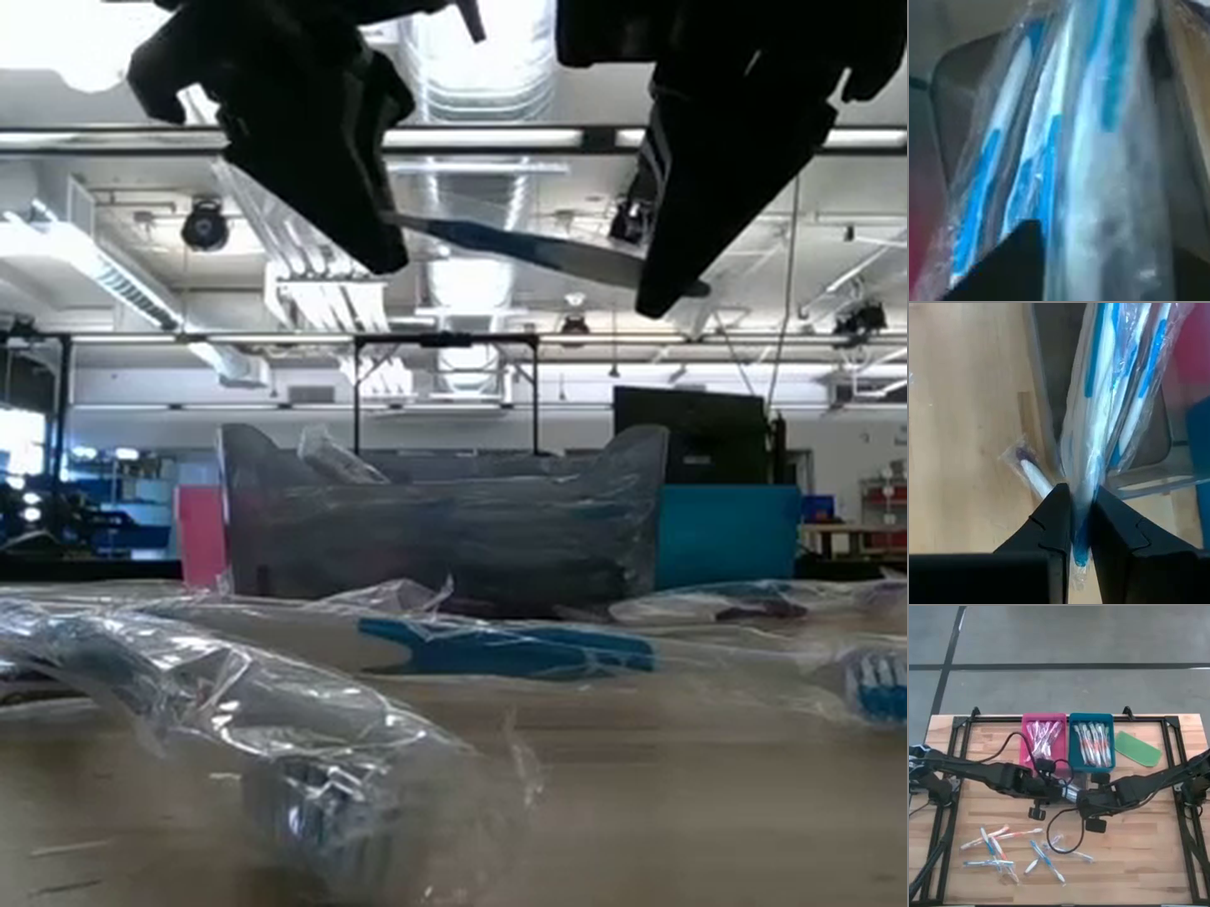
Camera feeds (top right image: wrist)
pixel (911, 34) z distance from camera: 12.0 inches
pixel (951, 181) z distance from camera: 11.3 inches
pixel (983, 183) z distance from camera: 9.1 inches
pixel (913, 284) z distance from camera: 9.7 inches
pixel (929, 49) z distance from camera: 11.8 inches
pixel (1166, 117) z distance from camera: 10.1 inches
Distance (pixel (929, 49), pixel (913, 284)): 4.8 inches
